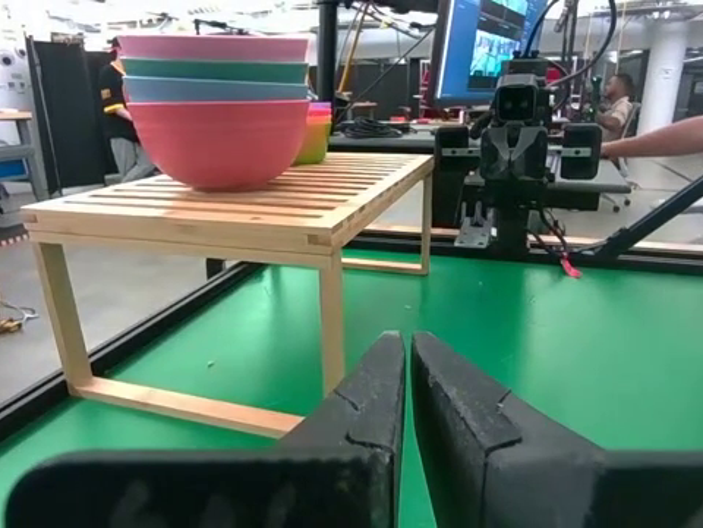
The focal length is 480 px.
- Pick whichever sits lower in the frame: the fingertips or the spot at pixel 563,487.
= the spot at pixel 563,487
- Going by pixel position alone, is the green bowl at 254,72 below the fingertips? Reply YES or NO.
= NO
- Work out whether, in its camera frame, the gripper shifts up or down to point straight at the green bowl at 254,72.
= up
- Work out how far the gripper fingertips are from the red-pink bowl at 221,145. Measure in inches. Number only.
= 11.3
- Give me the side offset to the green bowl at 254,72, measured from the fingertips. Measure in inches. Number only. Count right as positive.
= -3.5
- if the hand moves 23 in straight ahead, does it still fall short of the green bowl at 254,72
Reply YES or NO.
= NO
